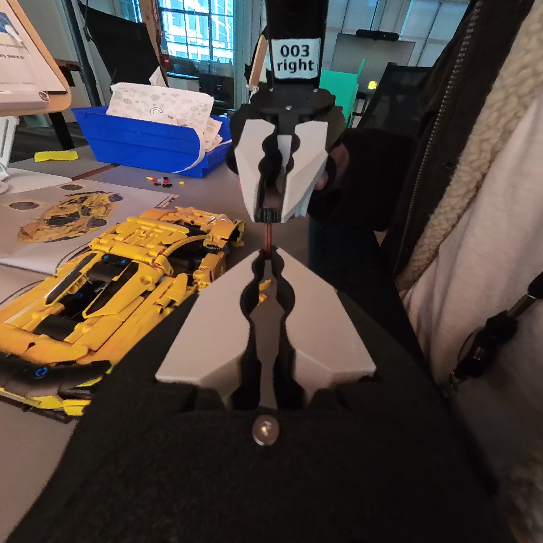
Please tell me the depth of the red axle at (268, 239) as seen from the camera. Answer in millimeters. -> 140
Report the depth value at pixel (394, 506). Answer in millimeters. -> 40
What's nearer the camera in this picture, the black gear at (265, 215) or the table at (202, 188)? -> black gear
What distance is pixel (177, 74) from the camera at, in millimeters? -> 4873
How far does the camera sit from pixel (463, 29), in millimeters? -> 162
What is the distance between the black gear at (265, 215) and the red axle at (268, 239), measured point to point, in millimeters? -> 15
What is the depth value of pixel (260, 235), in millimeters? -> 365
